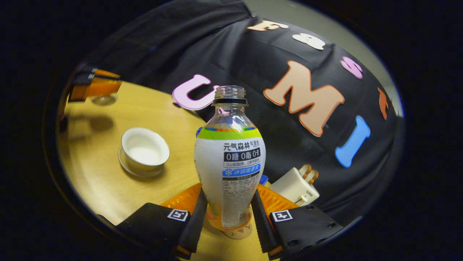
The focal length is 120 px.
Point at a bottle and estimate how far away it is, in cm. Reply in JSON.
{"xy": [229, 146], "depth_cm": 8.0}
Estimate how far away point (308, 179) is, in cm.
32.8
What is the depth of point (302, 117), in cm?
53.3
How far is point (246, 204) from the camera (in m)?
0.096
